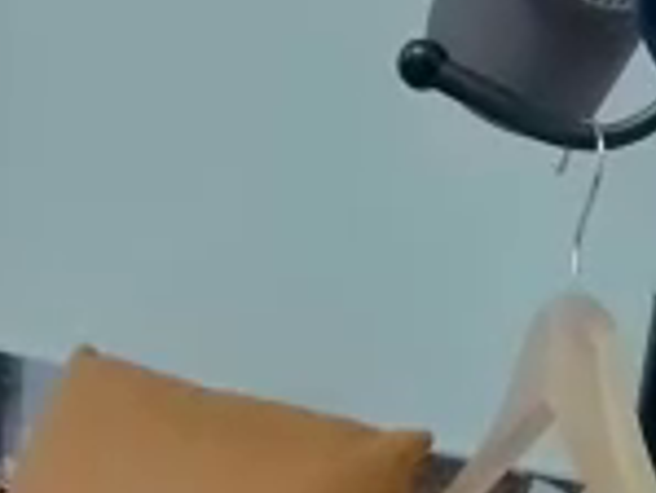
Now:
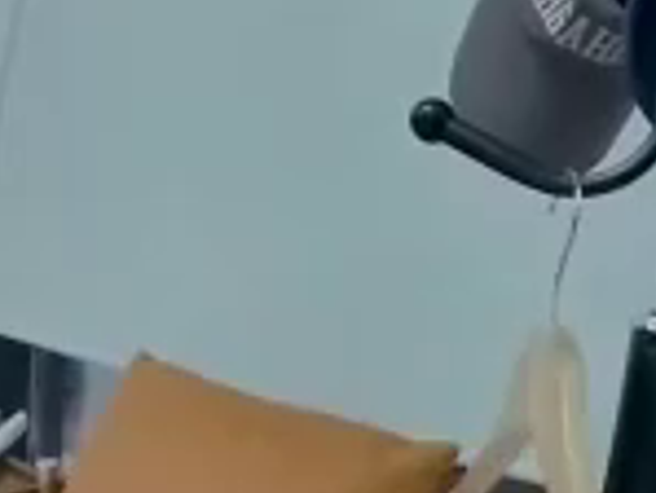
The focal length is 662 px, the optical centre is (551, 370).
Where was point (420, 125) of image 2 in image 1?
[408, 69]
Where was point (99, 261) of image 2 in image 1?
[35, 250]
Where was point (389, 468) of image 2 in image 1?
[358, 460]
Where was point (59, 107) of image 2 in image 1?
out of view
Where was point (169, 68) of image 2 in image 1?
[108, 41]
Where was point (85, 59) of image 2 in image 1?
[18, 35]
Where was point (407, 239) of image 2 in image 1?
[366, 217]
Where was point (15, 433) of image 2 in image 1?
out of view
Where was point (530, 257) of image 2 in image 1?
[498, 233]
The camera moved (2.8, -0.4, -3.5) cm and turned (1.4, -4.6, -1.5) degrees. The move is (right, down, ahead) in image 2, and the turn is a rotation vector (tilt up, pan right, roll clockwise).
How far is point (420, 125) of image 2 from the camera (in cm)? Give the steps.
In image 1: (408, 69)
Lens distortion: too large to triangulate
Estimated depth ≈ 30.0 cm
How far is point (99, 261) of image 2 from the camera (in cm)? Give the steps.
In image 1: (35, 250)
Lens distortion: too large to triangulate
Estimated depth ≈ 97.8 cm
